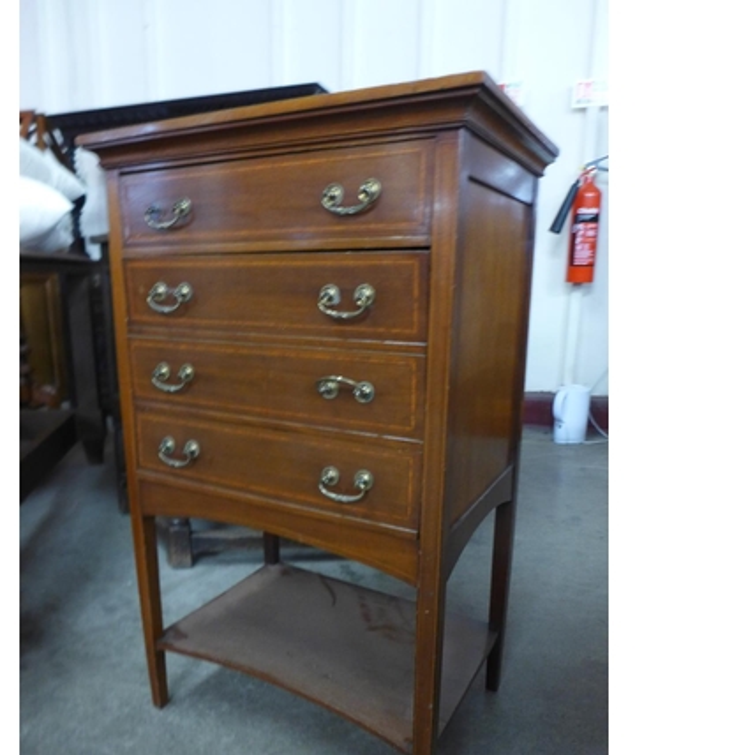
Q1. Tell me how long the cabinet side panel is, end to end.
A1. 48.2 centimetres.

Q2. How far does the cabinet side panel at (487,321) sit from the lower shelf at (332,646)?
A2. 56.6 centimetres.

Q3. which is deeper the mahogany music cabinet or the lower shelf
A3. The lower shelf.

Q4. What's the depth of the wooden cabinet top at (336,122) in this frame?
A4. 99.1 centimetres.

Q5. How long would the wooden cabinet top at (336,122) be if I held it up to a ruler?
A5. 51.5 centimetres.

